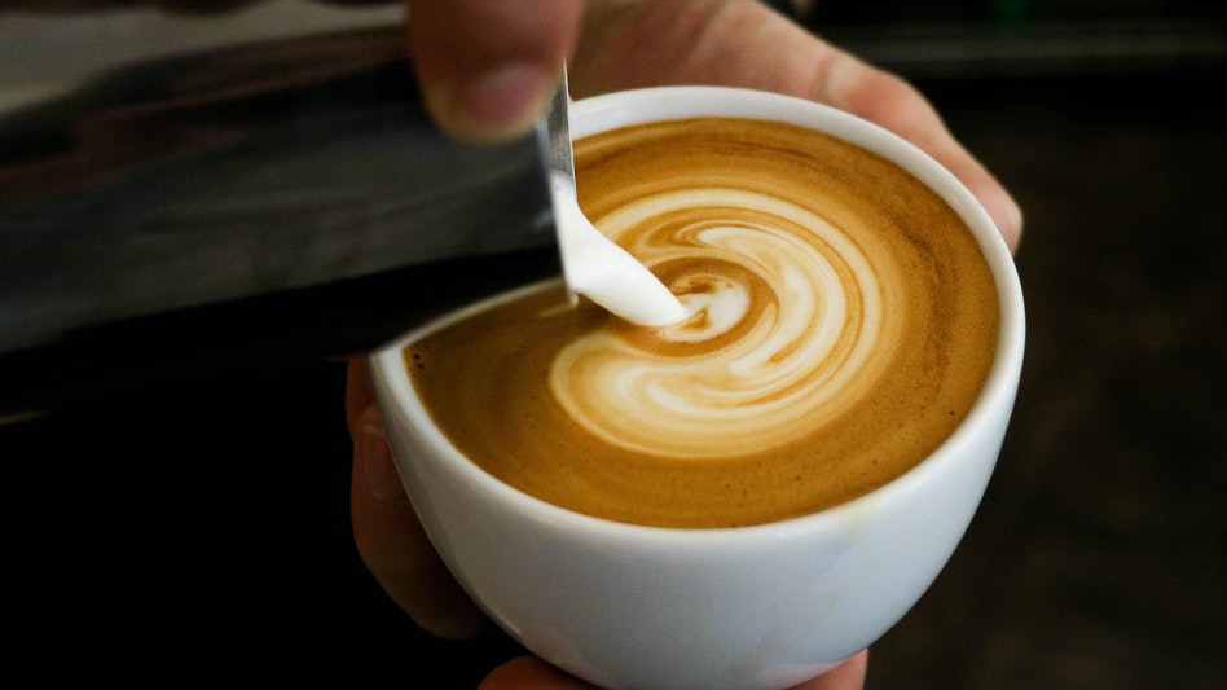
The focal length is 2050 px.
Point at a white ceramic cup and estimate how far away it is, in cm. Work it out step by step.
Pixel: (730, 572)
Edges: (497, 623), (1024, 329)
Apparent size = sqrt((1024 - 497)^2 + (623 - 329)^2) = 603 px
Actual size: about 9.7 cm
Depth = focal length * actual size / apparent size = 2050 * 9.7 / 603 = 33.0 cm
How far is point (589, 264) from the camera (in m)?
0.346
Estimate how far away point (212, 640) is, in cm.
42.3
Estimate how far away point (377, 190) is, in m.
0.293
